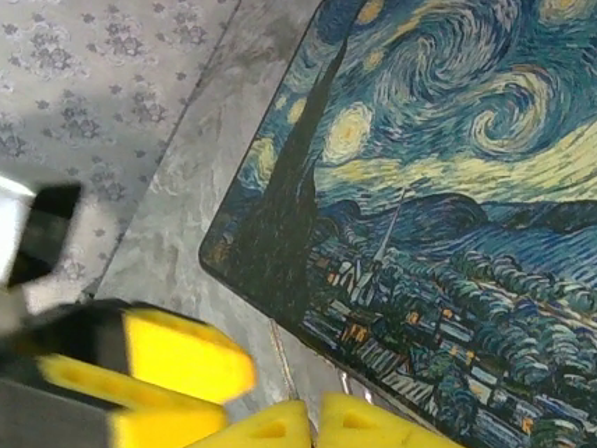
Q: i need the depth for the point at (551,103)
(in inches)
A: 6.5 inches
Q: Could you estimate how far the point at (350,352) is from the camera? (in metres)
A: 0.191 metres
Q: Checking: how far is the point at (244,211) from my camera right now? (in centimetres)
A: 28.9 centimetres
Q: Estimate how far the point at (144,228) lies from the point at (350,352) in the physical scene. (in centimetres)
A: 47.9 centimetres
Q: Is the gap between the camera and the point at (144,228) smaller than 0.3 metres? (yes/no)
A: no
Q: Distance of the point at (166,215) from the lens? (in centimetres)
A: 59.0 centimetres
